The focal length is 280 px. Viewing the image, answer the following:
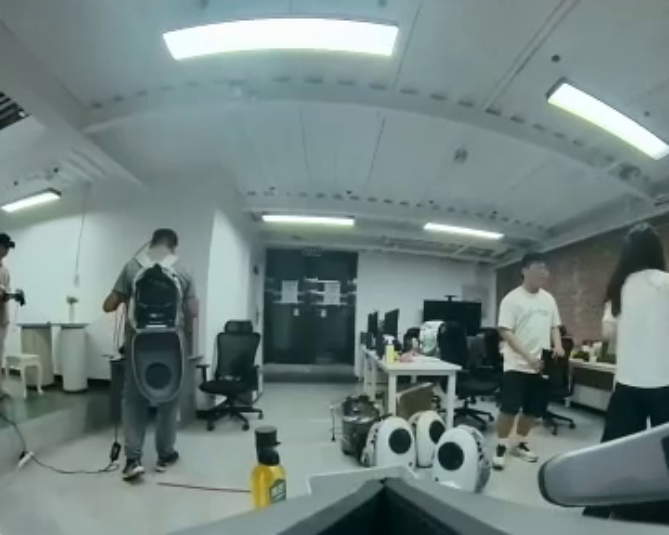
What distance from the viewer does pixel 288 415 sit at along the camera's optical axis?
111.38 inches

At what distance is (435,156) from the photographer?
275.9 cm

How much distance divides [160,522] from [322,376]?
3.624 meters

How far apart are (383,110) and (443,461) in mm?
2447

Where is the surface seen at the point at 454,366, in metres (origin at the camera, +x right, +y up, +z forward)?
(0.954, -0.773, 2.004)

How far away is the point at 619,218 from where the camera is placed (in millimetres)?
2482

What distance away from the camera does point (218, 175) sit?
10.533 ft

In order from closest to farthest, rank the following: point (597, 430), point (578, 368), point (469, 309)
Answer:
point (597, 430) < point (578, 368) < point (469, 309)

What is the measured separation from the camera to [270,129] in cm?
257.1

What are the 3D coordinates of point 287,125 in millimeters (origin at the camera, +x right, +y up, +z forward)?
(-435, 1275, 2521)

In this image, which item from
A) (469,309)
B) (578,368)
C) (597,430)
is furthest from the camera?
(469,309)

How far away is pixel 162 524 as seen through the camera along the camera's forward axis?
0.950 meters

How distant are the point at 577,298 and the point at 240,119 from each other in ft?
14.704

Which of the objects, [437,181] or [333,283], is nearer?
[437,181]

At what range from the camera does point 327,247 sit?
4.845m

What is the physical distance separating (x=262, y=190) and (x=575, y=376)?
4964mm

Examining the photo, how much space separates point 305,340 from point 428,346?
7.075 feet

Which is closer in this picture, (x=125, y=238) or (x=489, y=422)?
(x=489, y=422)

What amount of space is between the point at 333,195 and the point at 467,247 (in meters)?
2.505

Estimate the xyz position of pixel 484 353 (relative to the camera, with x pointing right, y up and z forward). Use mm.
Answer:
(2163, -1190, 3560)

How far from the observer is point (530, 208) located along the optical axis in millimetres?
3366

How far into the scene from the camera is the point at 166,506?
110.7 centimetres

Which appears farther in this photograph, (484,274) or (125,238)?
(484,274)
